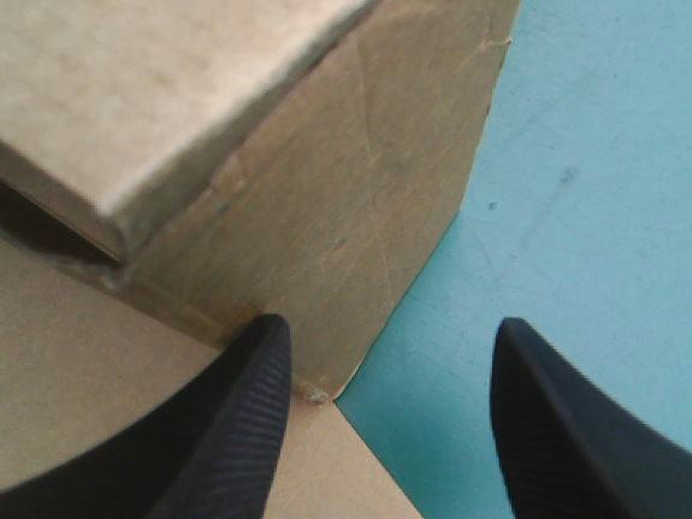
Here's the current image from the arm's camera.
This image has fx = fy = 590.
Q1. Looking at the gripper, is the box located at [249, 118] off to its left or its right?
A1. Left.

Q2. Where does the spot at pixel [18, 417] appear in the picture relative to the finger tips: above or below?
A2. Below.

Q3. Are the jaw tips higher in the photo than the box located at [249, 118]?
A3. No.

